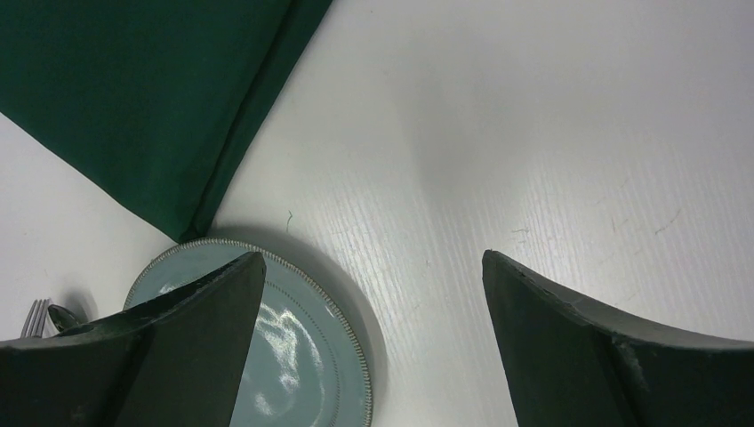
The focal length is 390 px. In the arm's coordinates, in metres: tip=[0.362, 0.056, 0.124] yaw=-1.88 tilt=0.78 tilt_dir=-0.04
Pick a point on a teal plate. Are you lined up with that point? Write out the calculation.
Teal plate: pixel (305, 387)
Going straight down, the gripper lands at: (414, 216)
Error right in the picture ≈ -0.082 m
Error up in the picture ≈ -0.137 m
Picture right, in the arm's axes = (cos(yaw), sin(yaw)) = (cos(-1.88), sin(-1.88)) = (-0.304, -0.953)
Picture up, in the arm's axes = (-sin(yaw), cos(yaw)) = (0.953, -0.304)
Move = error right · picture right + error up · picture up = -0.082 · (-0.304, -0.953) + (-0.137) · (0.953, -0.304) = (-0.106, 0.120) m
New position = tip + move = (0.362, 0.056) + (-0.106, 0.120) = (0.256, 0.176) m
Distance to move = √((-0.106)² + 0.120²) = 0.160 m
Lined up (within 0.02 m)? 0.160 ≥ 0.02, so no
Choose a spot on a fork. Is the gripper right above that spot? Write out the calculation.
Fork: pixel (35, 322)
Going straight down, the gripper lands at: (414, 216)
Error right in the picture ≈ -0.358 m
Error up in the picture ≈ -0.115 m
Picture right, in the arm's axes = (cos(yaw), sin(yaw)) = (cos(-1.88), sin(-1.88)) = (-0.304, -0.953)
Picture up, in the arm's axes = (-sin(yaw), cos(yaw)) = (0.953, -0.304)
Move = error right · picture right + error up · picture up = -0.358 · (-0.304, -0.953) + (-0.115) · (0.953, -0.304) = (-0.001, 0.376) m
New position = tip + move = (0.362, 0.056) + (-0.001, 0.376) = (0.361, 0.432) m
Distance to move = √((-0.001)² + 0.376²) = 0.376 m
Lined up (within 0.02 m)? 0.376 ≥ 0.02, so no
